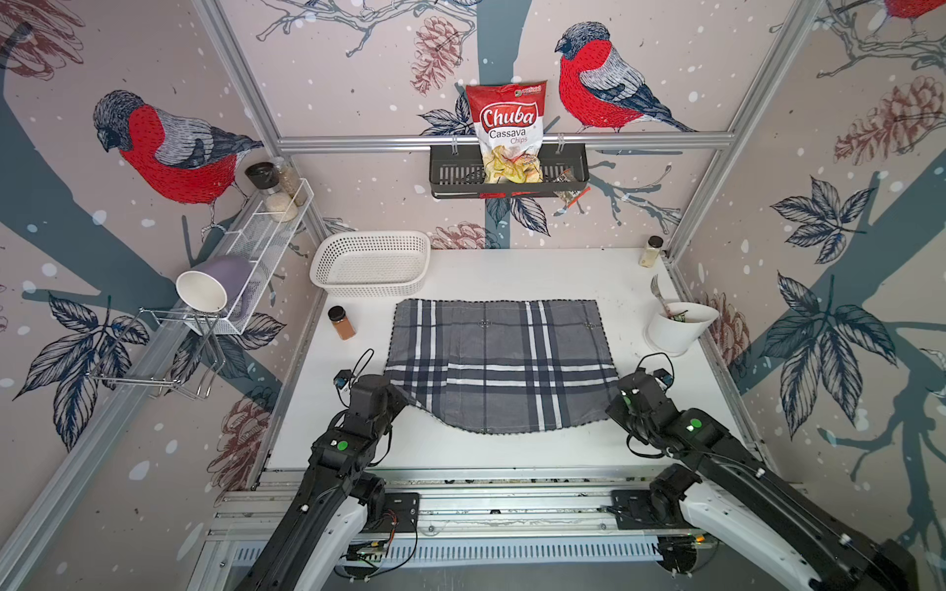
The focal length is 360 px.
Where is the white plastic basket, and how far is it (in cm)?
(347, 263), 122.1 cm
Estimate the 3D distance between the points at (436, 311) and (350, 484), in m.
0.582
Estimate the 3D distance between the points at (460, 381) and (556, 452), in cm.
28.9
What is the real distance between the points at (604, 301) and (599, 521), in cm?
58.9
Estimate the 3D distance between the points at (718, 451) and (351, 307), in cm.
95.9
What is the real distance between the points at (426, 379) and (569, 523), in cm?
45.6
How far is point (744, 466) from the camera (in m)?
0.506
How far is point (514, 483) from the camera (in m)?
0.808
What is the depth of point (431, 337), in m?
1.022
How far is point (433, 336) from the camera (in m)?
1.030
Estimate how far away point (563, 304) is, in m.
1.102
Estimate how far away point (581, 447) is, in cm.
84.2
